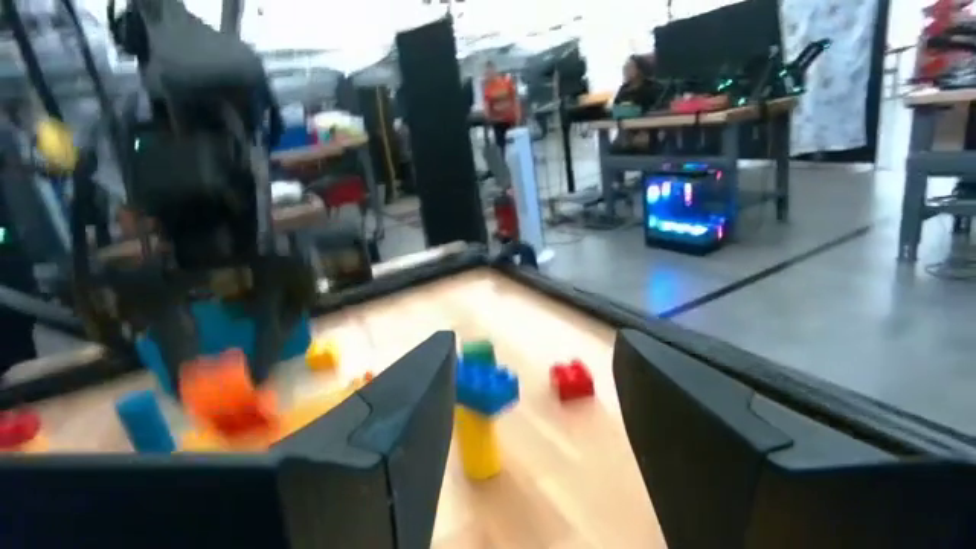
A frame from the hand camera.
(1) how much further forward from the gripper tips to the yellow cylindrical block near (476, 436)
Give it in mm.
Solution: 192 mm
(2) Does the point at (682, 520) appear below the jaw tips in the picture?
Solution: yes
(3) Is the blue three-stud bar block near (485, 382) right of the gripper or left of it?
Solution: left
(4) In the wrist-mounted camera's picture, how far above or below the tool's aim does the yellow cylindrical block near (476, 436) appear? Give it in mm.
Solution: 174 mm down
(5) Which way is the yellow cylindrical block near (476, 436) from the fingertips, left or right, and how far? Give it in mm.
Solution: 19 mm left
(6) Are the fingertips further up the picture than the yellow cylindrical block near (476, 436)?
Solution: yes
